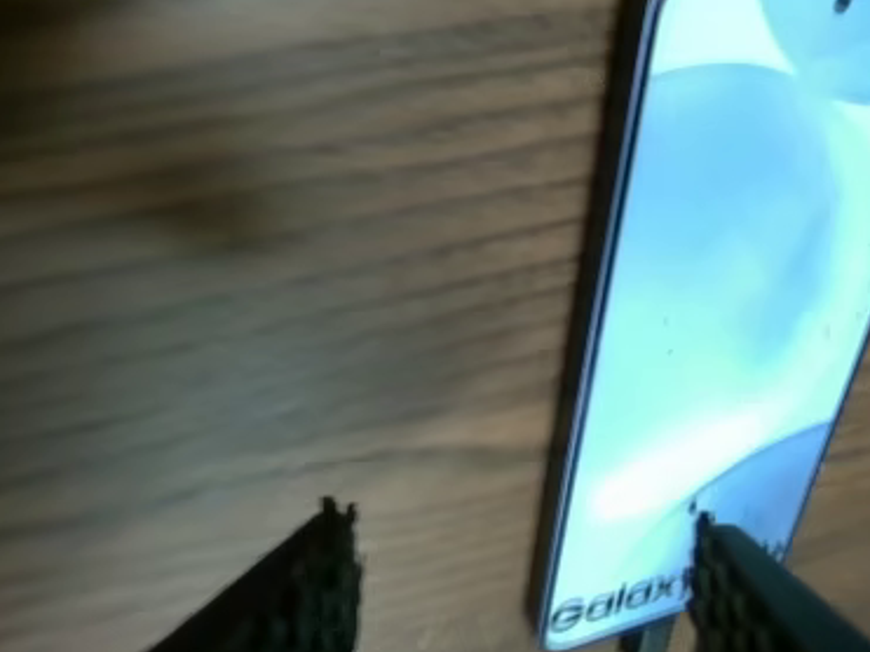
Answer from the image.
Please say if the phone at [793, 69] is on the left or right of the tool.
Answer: Right.
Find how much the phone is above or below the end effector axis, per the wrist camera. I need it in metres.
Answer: 0.05 metres up.
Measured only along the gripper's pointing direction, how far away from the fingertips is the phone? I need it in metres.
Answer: 0.06 metres.
